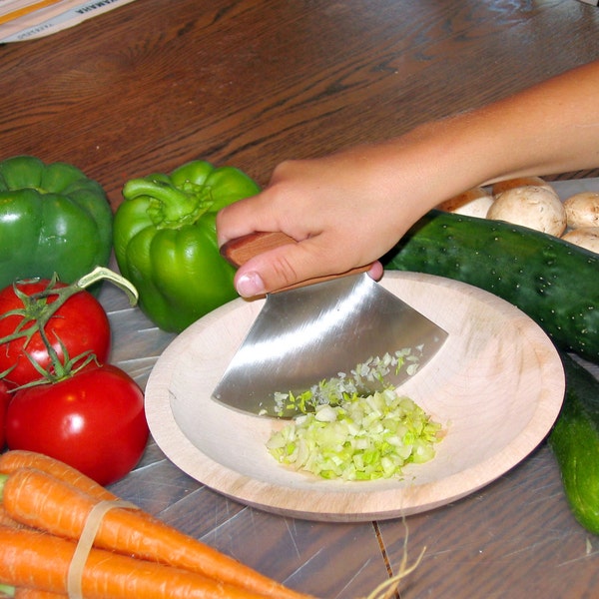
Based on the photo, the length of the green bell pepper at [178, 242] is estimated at 10.1 cm.
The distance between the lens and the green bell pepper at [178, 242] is 80.2 cm.
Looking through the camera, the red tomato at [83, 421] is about 70.3 cm away.
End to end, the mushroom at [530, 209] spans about 4.4 cm.
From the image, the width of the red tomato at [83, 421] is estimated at 7.3 cm.
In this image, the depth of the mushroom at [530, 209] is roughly 82.5 cm.
